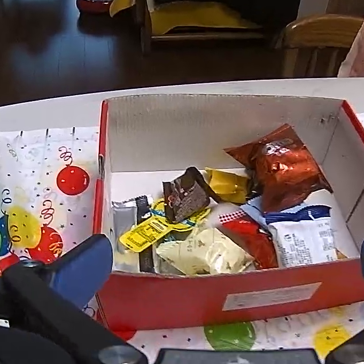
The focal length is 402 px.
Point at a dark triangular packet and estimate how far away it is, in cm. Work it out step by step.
Pixel: (186, 195)
Opposite edges: (164, 209), (206, 182)
Span in pixels = √((206 − 164)² + (209 − 182)²) = 50 px
Real span ≈ 5.3 cm
Distance = focal length × real span / span in pixels = 402 × 5.3 / 50 = 42.6 cm
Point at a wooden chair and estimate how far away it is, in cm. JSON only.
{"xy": [322, 31], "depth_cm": 89.4}
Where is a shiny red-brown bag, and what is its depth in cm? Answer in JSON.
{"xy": [284, 169], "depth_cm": 39.3}
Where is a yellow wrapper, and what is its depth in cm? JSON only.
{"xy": [149, 233], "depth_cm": 37.3}
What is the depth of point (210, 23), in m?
2.052
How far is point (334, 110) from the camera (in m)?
0.470
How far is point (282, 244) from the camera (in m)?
0.347
